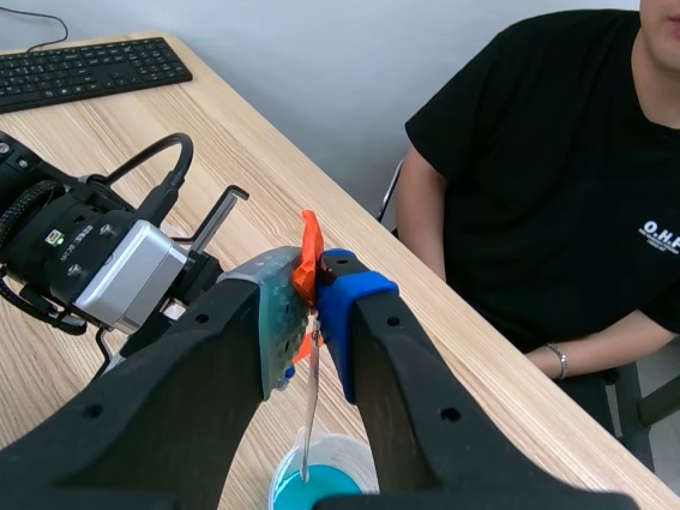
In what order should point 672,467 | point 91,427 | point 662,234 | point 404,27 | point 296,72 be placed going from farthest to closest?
point 672,467
point 296,72
point 404,27
point 662,234
point 91,427

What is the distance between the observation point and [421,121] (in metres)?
0.757

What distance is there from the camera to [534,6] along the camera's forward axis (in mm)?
795

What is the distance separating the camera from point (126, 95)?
717 millimetres

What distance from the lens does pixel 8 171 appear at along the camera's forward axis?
0.254 m

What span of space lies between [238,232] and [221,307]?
505 millimetres

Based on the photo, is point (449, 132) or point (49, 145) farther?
point (449, 132)

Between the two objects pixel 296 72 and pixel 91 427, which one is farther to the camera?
pixel 296 72

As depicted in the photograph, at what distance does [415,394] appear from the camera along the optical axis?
0.070m

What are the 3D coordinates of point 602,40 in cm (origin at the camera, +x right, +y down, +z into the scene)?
(34.1, -27.9, 59.0)

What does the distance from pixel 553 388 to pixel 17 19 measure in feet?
3.462

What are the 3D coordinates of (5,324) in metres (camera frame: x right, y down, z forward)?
(-0.318, 0.066, 0.454)

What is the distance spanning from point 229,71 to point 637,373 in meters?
1.421

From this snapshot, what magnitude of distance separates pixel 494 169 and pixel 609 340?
0.313m

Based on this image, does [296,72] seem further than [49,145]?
Yes

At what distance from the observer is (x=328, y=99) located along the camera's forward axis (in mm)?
943

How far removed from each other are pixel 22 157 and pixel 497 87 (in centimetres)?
59.0

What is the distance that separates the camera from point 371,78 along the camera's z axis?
90.9cm

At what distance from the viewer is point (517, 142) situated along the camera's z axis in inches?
25.88

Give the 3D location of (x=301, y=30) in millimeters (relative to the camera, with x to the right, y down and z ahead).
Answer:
(-69, -405, 847)

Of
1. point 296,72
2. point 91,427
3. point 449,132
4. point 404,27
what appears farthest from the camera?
point 296,72

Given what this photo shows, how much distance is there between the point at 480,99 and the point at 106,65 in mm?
572

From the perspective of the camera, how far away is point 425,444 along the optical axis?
0.200 feet
